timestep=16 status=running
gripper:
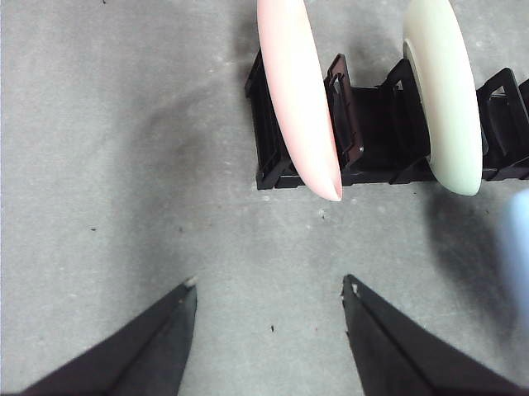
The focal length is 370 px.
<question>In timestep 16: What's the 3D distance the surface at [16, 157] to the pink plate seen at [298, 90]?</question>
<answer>25.6 cm</answer>
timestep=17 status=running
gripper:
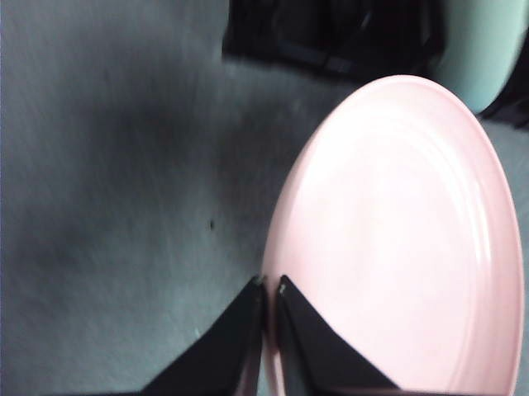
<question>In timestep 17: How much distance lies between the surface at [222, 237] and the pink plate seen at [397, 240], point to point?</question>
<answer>11.9 cm</answer>
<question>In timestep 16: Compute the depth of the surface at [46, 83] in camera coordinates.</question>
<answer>35.5 cm</answer>
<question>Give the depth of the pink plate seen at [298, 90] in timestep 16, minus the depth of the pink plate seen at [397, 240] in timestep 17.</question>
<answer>3.2 cm</answer>
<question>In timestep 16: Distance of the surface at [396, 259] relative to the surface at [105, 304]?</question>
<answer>28.5 cm</answer>
